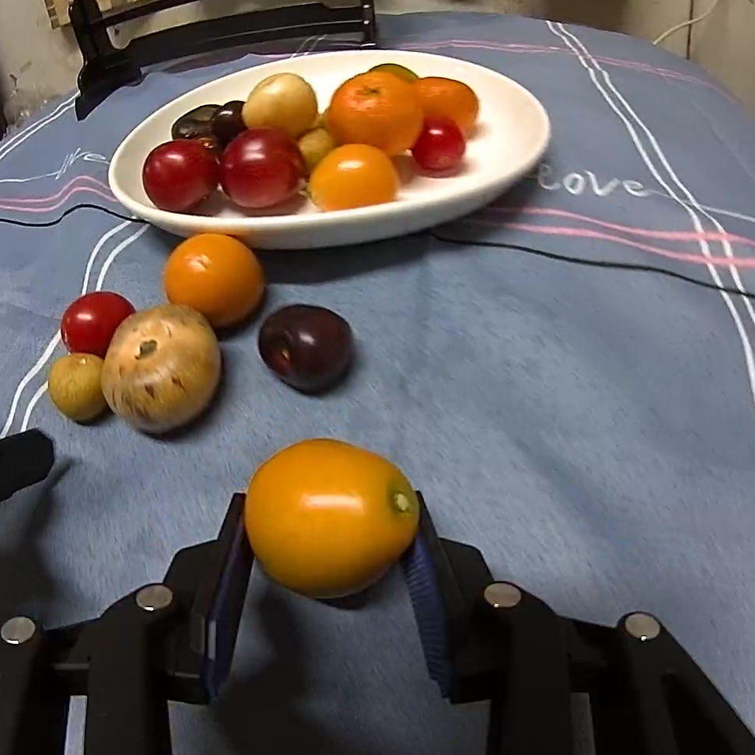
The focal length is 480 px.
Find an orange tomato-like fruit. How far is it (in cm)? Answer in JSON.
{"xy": [330, 515], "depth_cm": 9.2}
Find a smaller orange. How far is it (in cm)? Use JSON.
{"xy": [442, 97], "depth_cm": 23.3}
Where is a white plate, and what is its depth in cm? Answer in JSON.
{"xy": [507, 142], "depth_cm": 23.1}
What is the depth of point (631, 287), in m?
0.17
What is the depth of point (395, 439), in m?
0.15
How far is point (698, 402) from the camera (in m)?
0.14
